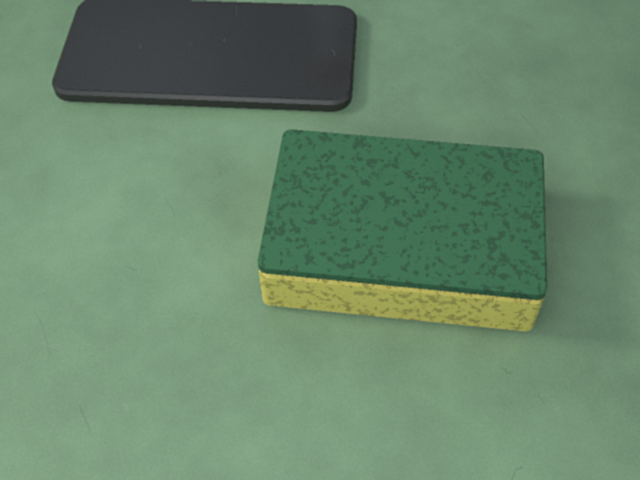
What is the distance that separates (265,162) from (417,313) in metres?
0.111

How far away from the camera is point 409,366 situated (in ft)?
1.160

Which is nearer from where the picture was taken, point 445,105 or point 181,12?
point 445,105

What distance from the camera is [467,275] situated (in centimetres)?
34.0

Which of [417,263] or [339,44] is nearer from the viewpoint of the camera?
[417,263]

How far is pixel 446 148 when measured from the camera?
0.378 metres

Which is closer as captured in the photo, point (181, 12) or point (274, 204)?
point (274, 204)

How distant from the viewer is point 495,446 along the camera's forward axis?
334 mm

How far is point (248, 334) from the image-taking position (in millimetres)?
363

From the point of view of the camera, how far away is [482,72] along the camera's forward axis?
449 mm

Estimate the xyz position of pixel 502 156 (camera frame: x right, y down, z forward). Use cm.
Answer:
(7.9, -3.6, 37.5)

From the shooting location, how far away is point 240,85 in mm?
435

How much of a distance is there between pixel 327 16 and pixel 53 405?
0.806 ft

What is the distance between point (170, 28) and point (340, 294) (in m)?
0.192

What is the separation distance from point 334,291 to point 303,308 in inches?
0.83

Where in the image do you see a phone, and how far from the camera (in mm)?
[209,55], 448 mm

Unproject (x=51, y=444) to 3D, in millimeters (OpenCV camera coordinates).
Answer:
(-104, 80, 337)

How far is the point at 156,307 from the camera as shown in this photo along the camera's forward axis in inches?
14.63
